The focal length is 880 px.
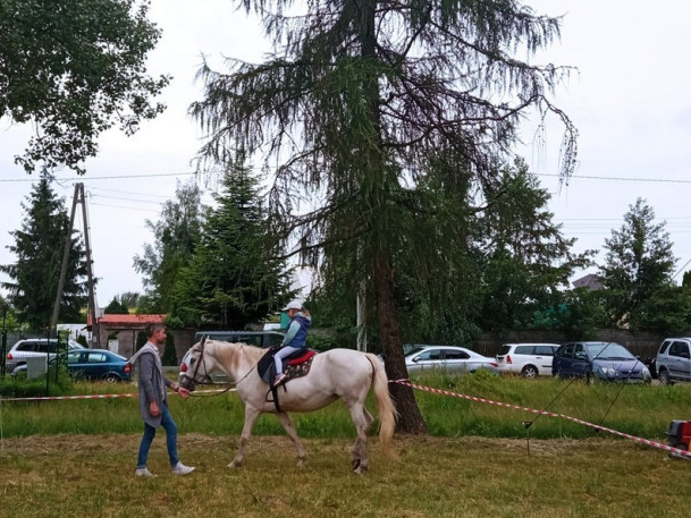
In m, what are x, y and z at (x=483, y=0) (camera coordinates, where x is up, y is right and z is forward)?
(3.93, 2.09, 13.49)

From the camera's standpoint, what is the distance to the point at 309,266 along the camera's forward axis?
14088mm

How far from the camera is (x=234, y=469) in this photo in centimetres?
1079

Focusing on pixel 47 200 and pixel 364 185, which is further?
pixel 47 200

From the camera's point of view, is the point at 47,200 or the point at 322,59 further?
the point at 47,200

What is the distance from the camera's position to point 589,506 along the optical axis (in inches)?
359

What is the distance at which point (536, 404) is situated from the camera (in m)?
18.2

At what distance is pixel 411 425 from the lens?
1489 centimetres

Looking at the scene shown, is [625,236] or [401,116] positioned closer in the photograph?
[401,116]

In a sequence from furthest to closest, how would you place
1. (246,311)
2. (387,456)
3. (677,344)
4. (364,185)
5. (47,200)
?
(47,200), (246,311), (677,344), (364,185), (387,456)

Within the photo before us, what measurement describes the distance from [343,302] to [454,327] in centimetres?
2129

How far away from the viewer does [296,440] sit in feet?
37.1

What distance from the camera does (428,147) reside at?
14190mm

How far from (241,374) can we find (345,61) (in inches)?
191

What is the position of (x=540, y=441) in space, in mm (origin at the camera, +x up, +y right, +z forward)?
(-2973, 3155, 14720)

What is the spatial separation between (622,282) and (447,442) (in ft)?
86.8

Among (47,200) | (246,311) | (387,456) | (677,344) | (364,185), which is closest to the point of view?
(387,456)

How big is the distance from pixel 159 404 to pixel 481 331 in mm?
28490

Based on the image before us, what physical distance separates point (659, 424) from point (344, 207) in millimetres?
7076

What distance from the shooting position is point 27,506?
8207mm

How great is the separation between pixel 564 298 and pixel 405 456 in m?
26.7

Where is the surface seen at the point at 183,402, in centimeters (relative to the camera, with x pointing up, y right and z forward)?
(-281, -316, 1694)

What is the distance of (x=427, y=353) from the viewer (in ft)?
96.2
